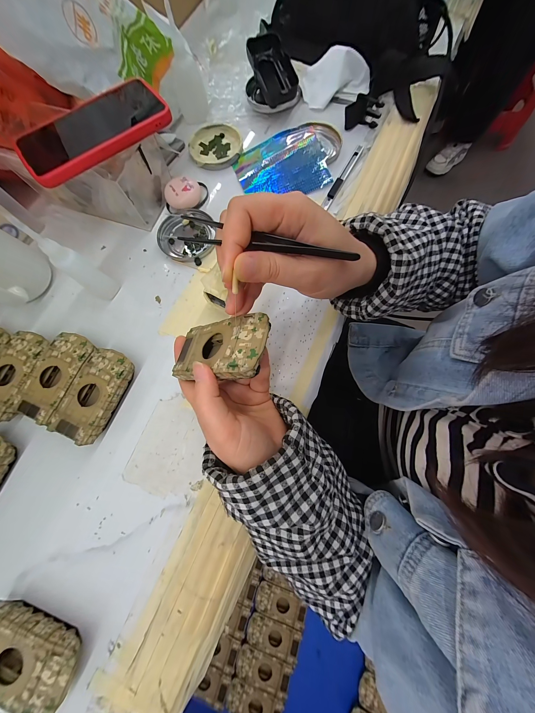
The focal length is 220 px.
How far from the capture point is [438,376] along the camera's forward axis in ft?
0.741

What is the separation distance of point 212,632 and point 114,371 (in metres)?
0.268

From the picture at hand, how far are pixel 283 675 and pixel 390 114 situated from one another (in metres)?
0.962

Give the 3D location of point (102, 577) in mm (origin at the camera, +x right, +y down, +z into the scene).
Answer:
(-161, 216, 220)

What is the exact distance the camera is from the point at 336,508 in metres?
0.212

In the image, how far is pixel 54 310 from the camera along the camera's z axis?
0.295m

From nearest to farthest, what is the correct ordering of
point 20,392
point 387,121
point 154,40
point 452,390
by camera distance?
point 452,390, point 20,392, point 154,40, point 387,121

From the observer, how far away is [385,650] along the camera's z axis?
180 millimetres

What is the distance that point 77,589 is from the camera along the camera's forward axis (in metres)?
0.219

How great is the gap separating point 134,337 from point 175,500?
194 mm

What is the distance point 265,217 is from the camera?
138mm

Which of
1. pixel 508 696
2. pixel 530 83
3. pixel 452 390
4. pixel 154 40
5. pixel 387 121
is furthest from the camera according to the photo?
pixel 530 83

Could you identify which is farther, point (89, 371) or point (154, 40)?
point (154, 40)

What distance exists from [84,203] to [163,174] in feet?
0.382

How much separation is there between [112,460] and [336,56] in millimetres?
660

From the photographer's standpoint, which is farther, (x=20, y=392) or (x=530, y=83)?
(x=530, y=83)

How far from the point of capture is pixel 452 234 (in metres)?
0.237

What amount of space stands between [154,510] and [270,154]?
0.482 m

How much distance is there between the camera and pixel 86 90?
29.8 cm

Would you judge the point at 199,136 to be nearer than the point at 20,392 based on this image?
No

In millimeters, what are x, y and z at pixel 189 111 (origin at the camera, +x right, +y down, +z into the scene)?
(-123, -389, 357)

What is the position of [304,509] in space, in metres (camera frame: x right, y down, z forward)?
(0.028, 0.115, 0.169)

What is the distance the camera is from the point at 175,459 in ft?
0.797
